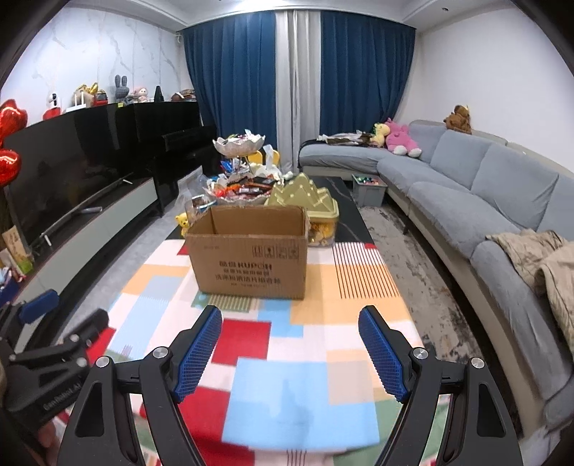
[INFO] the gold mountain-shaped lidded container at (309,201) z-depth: 22 inches.
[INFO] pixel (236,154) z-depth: 29 inches.
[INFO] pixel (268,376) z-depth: 12 inches.
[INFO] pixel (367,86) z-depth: 84 inches.
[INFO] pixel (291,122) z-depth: 96 inches.
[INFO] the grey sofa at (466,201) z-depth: 38 inches.
